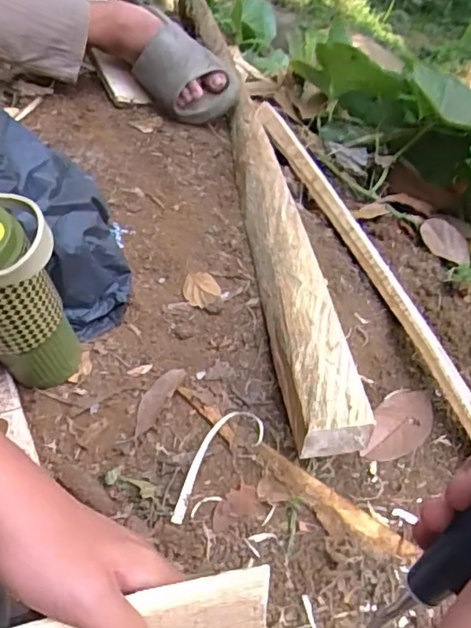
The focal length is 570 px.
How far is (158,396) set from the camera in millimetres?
590

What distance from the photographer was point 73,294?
61.6 cm

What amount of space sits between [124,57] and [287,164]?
1.105 ft

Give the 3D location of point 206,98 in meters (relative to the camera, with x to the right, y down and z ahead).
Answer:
(-0.046, -0.342, 0.911)

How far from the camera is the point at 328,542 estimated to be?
485mm

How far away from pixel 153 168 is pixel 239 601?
0.678m

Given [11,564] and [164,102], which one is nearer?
[11,564]

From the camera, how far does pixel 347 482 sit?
0.525 metres

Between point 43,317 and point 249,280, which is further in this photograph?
point 249,280

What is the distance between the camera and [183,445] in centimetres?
55.6

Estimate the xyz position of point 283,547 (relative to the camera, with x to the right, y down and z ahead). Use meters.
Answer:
(0.042, 0.205, 0.489)

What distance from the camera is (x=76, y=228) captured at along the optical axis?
0.598m

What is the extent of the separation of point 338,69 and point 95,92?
43.0 cm

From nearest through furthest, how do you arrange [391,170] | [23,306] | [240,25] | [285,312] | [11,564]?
[11,564] < [23,306] < [285,312] < [391,170] < [240,25]

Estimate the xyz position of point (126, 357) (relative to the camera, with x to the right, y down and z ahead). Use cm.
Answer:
(-12.2, 4.8, 63.3)

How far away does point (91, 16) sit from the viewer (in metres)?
0.904

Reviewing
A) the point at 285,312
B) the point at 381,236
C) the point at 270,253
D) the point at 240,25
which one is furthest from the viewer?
the point at 240,25

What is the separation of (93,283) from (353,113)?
0.596 metres

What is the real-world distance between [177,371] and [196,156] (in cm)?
40.8

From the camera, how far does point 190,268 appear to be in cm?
71.6

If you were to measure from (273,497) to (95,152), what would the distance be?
617 mm

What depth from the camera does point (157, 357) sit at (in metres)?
0.628

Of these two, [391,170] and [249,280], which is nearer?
[249,280]
